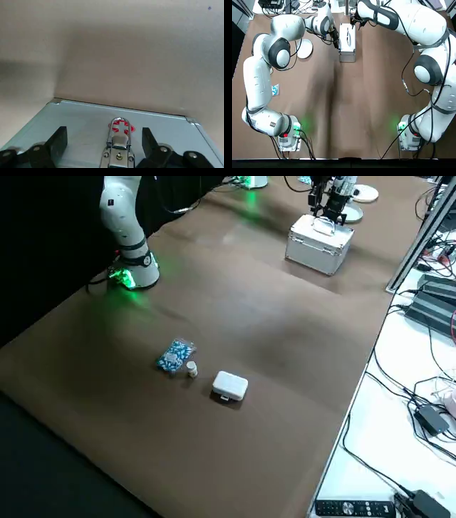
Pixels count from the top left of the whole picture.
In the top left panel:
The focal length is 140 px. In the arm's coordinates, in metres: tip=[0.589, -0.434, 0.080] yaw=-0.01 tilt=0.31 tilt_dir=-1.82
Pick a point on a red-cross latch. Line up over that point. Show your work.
Red-cross latch: pixel (119, 131)
Going straight down, the gripper lands at: (111, 96)
Offset right in the image ≈ 0.016 m
Offset up in the image ≈ -0.008 m
Image right, in the arm's axes = (cos(yaw), sin(yaw)) = (cos(-0.01), sin(-0.01)) = (1.000, -0.010)
Image up, in the arm's axes = (-sin(yaw), cos(yaw)) = (0.010, 1.000)
Move = offset right × image right + offset up × image up = 0.016 × (1.000, -0.010) + (-0.008) × (0.010, 1.000) = (0.016, -0.008) m
Goal = tip + move = (0.589, -0.434) + (0.016, -0.008) = (0.605, -0.442) m
Length of the move = √(0.016² + (-0.008)²) = 0.018 m
Lined up before the move (within 0.02 m)? 0.018 < 0.02, so yes
